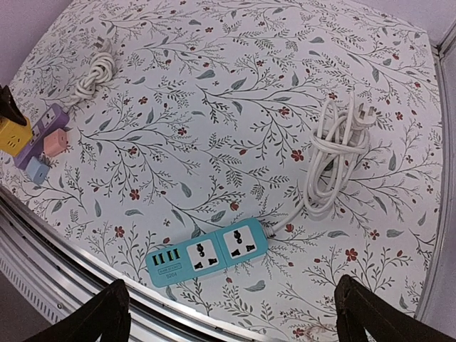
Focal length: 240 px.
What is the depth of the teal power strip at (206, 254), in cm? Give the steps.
Actual size: about 4.8 cm
Endpoints: (200, 236), (213, 272)
Apparent size = sqrt((213 - 200)^2 + (272 - 236)^2) = 38 px
Distance = focal length * actual size / apparent size = 240 * 4.8 / 38 = 30.3 cm
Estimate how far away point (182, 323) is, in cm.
29.7
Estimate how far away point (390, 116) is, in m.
0.344
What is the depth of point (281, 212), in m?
0.322
